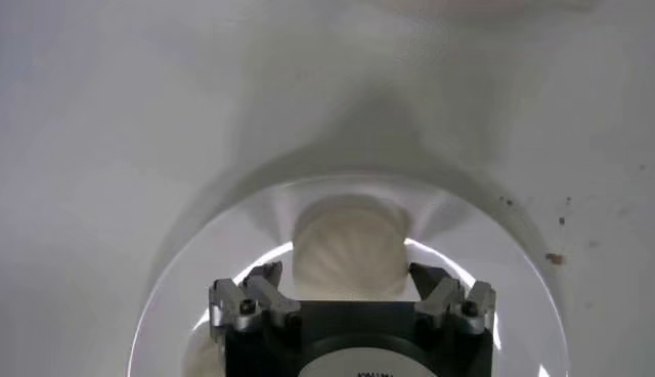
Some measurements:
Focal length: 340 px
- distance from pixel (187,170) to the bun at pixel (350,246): 13 cm
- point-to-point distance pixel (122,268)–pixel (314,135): 18 cm
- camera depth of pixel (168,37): 24 cm
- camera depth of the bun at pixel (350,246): 25 cm
